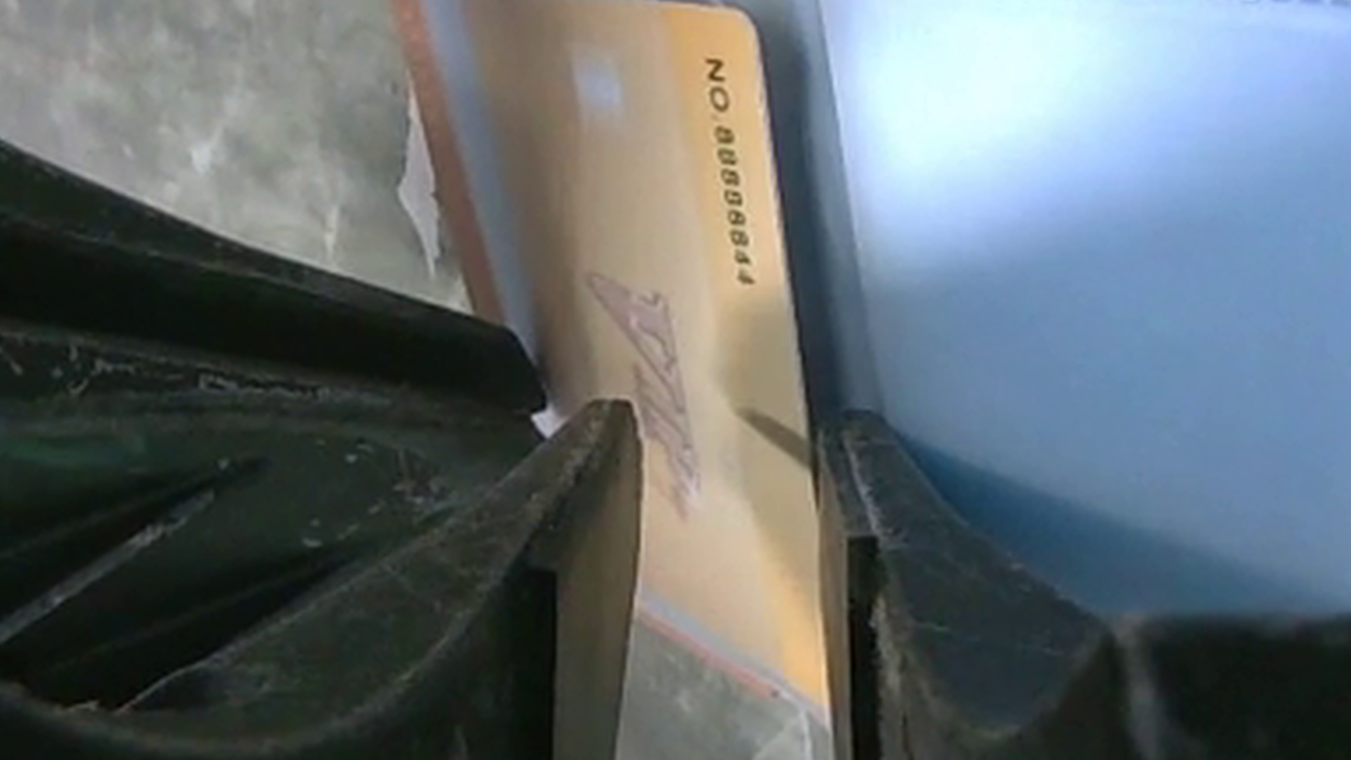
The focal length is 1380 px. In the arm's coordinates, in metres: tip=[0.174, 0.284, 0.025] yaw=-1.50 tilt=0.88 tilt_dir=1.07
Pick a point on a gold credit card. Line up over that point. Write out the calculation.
Gold credit card: pixel (628, 120)
Spot straight below the gripper: (777, 410)
Offset right in the picture ~ -0.024 m
Offset up in the picture ~ 0.028 m
Picture right, in the arm's axes = (cos(yaw), sin(yaw)) = (cos(-1.50), sin(-1.50)) = (0.071, -0.997)
Picture up, in the arm's axes = (-sin(yaw), cos(yaw)) = (0.997, 0.071)
Move = offset right * picture right + offset up * picture up = -0.024 * (0.071, -0.997) + 0.028 * (0.997, 0.071) = (0.026, 0.026) m
New position = tip + move = (0.174, 0.284) + (0.026, 0.026) = (0.200, 0.310) m
Distance to move = sqrt(0.026**2 + 0.026**2) = 0.037 m
Lined up to begin with (within 0.02 m)? 0.037 >= 0.02, so no
